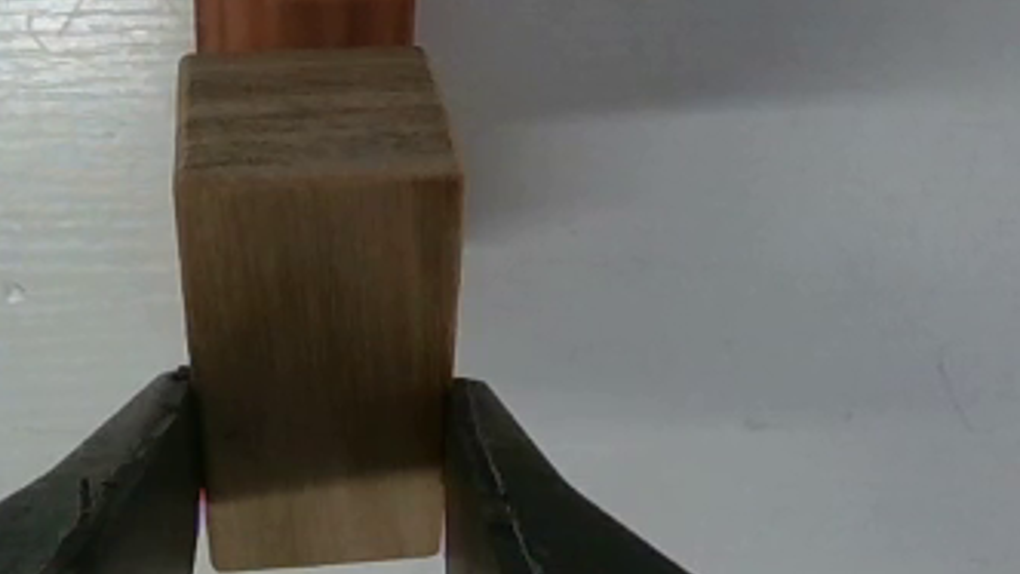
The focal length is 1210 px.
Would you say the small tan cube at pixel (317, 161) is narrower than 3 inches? yes
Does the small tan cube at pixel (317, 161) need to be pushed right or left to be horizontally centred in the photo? right
